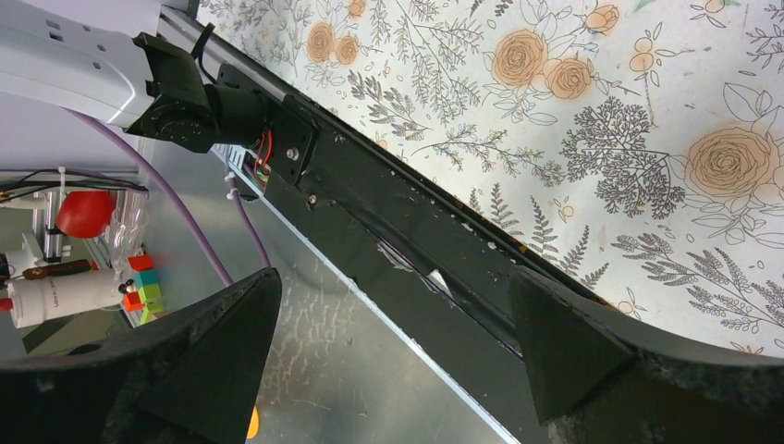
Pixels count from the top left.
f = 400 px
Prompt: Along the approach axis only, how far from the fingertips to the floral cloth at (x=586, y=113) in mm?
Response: Roughly 148 mm

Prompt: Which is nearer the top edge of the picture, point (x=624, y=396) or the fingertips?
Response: The fingertips

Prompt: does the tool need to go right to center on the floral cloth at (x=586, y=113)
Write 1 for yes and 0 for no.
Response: 1

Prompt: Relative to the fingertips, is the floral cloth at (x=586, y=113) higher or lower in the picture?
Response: Higher

